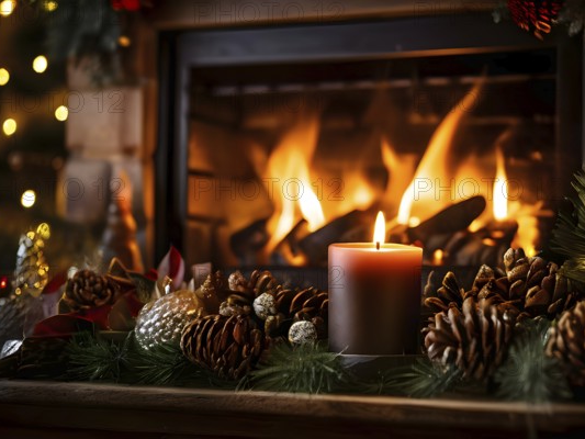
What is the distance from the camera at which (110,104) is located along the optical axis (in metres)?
1.56

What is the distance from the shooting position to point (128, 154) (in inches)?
61.2

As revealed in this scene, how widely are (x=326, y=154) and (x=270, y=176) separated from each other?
0.13 meters

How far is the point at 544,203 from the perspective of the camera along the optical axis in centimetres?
143

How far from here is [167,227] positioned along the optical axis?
5.06 feet

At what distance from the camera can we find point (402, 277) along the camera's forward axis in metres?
0.82

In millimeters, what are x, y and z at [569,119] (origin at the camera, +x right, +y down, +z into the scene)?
(468, -170, 1328)

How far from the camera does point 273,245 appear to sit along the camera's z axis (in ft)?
5.18

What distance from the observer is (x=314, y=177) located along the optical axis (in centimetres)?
158

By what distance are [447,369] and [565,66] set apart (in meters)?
0.77

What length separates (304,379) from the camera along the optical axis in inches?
30.7

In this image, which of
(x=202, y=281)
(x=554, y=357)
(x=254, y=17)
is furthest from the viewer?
(x=254, y=17)

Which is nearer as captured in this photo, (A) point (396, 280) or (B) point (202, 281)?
(A) point (396, 280)

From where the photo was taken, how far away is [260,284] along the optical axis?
95cm

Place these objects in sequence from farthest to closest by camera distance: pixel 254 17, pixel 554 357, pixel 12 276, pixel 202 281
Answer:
pixel 254 17
pixel 12 276
pixel 202 281
pixel 554 357

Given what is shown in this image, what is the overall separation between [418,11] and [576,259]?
61 cm

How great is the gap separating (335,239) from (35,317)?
26.3 inches

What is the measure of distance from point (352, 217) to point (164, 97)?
1.43 ft

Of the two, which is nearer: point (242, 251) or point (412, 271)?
point (412, 271)

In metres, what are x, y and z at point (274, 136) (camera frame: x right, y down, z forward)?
(-0.04, -0.17, 1.61)

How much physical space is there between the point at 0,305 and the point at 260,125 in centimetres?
75

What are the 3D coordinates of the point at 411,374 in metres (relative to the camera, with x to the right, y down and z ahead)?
(0.12, 0.15, 0.77)

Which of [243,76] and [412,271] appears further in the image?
[243,76]
